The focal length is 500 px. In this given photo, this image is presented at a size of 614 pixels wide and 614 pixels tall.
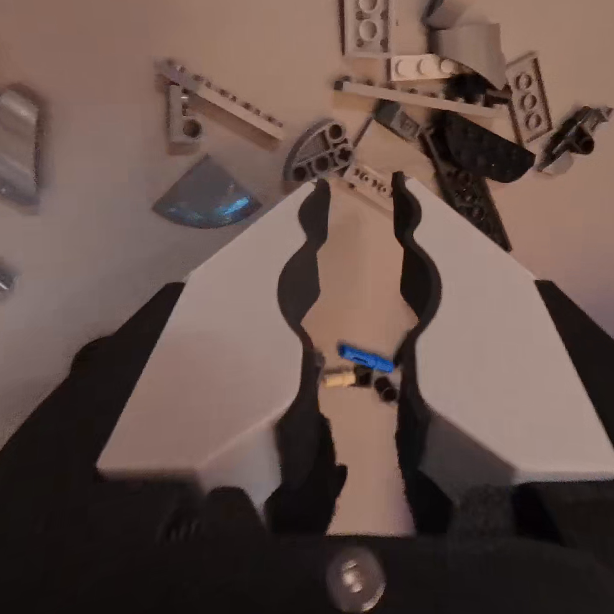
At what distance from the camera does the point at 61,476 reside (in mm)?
70

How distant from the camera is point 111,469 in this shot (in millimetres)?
70

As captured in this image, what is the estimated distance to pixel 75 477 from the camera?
0.069 m

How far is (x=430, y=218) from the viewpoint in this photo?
0.354 feet

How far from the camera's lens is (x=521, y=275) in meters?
0.092

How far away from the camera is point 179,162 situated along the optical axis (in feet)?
0.511

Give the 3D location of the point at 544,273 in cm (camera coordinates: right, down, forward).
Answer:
(10.6, -1.7, 21.2)

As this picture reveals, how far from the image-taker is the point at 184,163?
0.156m

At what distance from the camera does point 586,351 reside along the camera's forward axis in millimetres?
78

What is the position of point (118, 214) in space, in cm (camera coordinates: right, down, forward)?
(-5.7, -3.1, 15.9)

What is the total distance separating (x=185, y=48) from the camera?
141 mm
